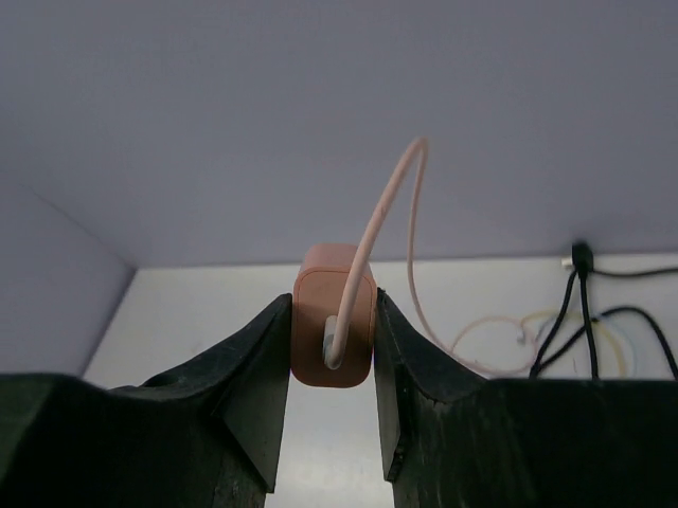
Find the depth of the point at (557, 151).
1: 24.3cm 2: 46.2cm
2: 46.2cm
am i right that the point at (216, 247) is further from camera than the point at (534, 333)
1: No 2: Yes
2: Yes
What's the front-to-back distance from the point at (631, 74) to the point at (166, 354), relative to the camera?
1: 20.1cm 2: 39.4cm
2: 39.4cm
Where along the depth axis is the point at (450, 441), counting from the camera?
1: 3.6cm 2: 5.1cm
2: 5.1cm
